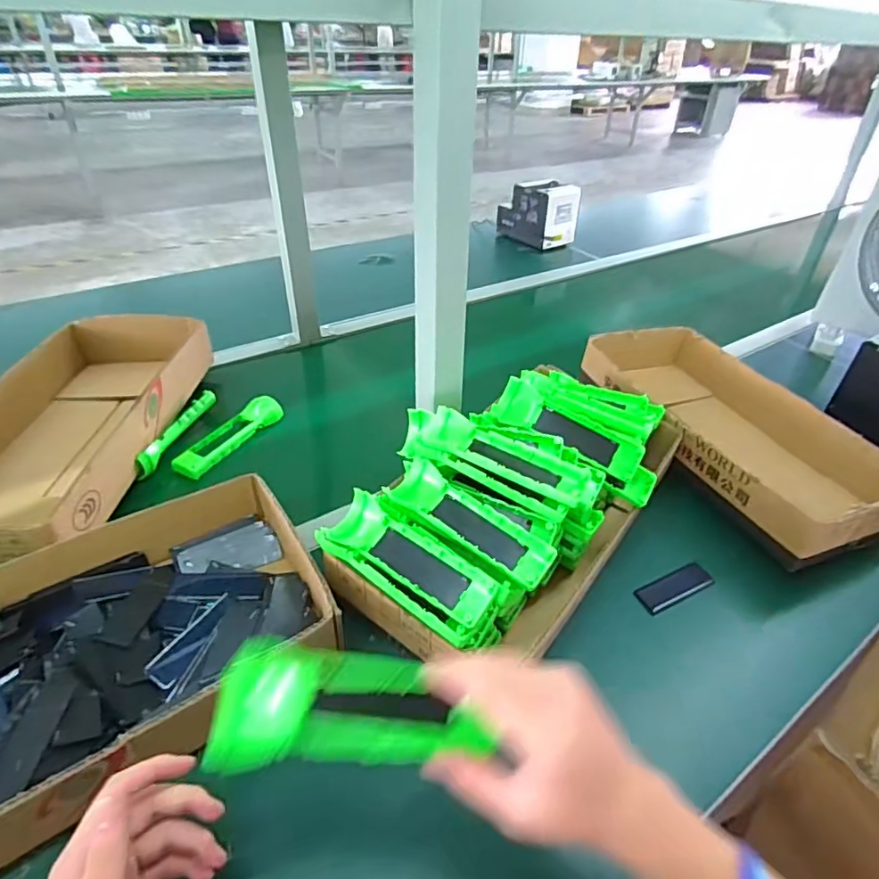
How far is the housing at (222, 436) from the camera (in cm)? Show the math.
Endpoints: (177, 474), (278, 401)
Physical span ~ 17.2 cm
Apparent span = sqrt((278 - 177)**2 + (474 - 401)**2) = 125 px
Focal length ~ 550 px
Distance from the camera = focal length * physical span / apparent span = 550 * 17.2 / 125 = 75.7 cm
